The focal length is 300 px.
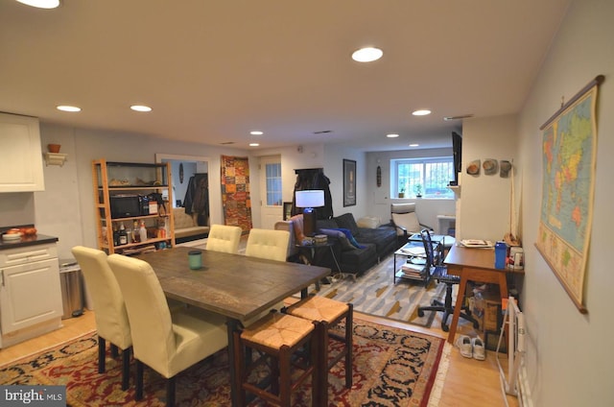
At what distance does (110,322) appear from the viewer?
2.12 metres

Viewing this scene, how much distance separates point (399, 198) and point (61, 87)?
21.4ft

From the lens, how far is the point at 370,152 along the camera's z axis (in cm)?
741

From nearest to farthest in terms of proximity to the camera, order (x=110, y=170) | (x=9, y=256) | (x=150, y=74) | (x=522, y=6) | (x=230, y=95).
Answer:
(x=522, y=6)
(x=150, y=74)
(x=230, y=95)
(x=9, y=256)
(x=110, y=170)

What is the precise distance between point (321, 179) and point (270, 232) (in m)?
2.51

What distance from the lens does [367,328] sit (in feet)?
9.55

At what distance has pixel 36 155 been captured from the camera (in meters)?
3.01

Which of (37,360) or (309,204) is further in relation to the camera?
(309,204)

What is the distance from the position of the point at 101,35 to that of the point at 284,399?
6.54 ft

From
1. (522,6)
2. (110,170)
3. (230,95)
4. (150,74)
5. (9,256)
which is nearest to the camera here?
(522,6)

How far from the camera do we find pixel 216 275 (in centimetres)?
231

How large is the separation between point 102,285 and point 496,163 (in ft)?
12.4

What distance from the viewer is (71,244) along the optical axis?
3.58 meters

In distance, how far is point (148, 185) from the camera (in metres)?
4.14

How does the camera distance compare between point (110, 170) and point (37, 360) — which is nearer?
point (37, 360)

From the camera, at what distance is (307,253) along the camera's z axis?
4.37 metres

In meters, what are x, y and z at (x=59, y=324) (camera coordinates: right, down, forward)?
(-2.55, 1.26, 3.10)

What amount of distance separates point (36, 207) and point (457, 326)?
14.9ft

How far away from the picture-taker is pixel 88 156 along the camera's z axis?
12.1 feet

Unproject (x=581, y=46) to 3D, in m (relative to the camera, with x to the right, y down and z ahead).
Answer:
(1.00, -0.57, 1.09)

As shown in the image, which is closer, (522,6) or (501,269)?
(522,6)

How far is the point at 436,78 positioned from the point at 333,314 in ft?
5.68

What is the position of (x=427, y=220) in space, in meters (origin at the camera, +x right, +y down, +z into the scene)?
(2.77, 0.39, 6.89)
